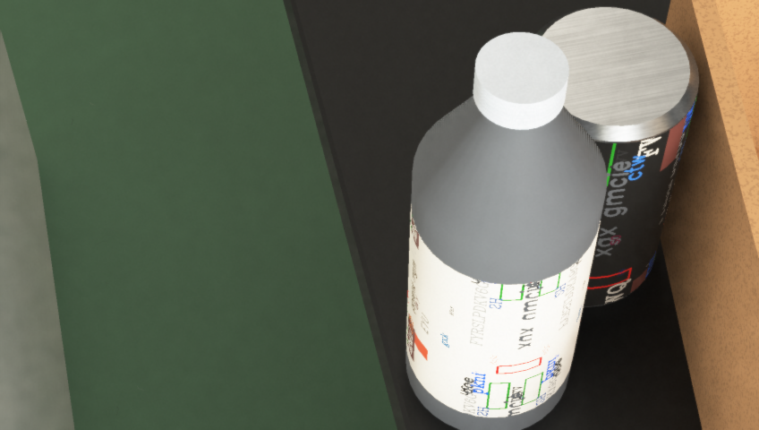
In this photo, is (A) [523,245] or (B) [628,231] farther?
(B) [628,231]

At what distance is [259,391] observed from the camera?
136.5 centimetres

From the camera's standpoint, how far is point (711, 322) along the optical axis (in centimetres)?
62.7

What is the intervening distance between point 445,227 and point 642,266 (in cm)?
15.1

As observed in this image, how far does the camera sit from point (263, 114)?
1.536m

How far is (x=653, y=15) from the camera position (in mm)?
781

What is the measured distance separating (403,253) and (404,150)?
5.6 cm

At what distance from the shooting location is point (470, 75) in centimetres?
75.9

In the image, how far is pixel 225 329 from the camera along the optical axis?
139.9cm

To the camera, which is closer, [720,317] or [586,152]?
[586,152]

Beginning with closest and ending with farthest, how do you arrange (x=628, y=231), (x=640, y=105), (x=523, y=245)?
(x=523, y=245) < (x=640, y=105) < (x=628, y=231)

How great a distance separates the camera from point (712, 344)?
628mm

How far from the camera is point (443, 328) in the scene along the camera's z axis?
23.53 inches

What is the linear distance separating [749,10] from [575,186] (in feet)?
0.516

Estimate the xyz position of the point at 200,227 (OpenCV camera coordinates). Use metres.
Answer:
(-0.162, 0.011, 1.461)

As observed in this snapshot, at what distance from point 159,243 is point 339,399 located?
0.228 metres

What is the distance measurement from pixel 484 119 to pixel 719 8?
16.9 centimetres

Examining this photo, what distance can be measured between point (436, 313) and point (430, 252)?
0.114 ft

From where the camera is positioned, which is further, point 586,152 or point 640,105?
point 640,105

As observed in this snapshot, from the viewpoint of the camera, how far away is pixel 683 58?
1.985ft

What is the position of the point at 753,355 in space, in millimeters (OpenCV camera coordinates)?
(132, 49, 571)

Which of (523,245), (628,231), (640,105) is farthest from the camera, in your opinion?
(628,231)

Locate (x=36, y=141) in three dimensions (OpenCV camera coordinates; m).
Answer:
(-0.322, -0.069, 1.516)
